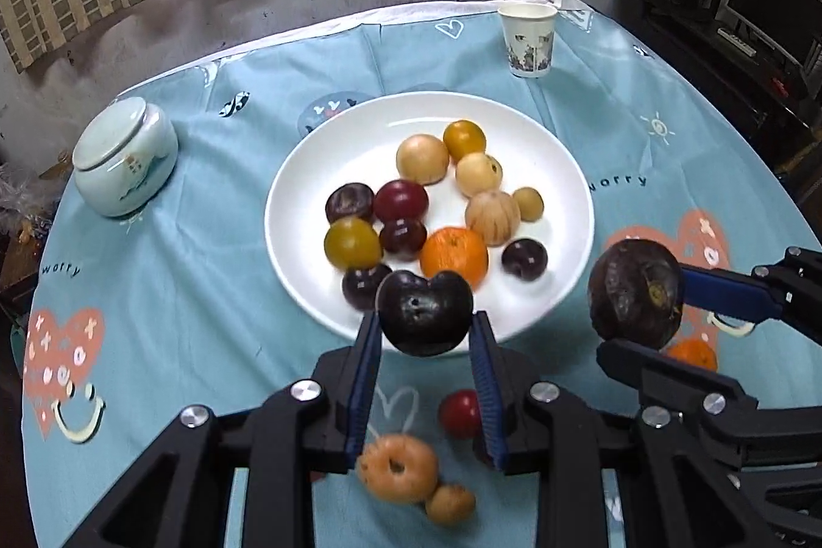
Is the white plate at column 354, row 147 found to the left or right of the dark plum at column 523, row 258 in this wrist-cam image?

left

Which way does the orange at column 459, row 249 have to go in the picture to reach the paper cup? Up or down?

up

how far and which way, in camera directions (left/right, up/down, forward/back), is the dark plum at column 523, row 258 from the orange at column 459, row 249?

right: 4.5 cm, down: 0.7 cm, forward: 1.2 cm

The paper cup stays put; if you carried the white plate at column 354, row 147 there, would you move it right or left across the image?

right

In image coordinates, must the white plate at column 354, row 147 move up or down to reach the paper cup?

up

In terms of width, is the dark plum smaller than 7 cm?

yes

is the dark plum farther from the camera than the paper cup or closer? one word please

closer

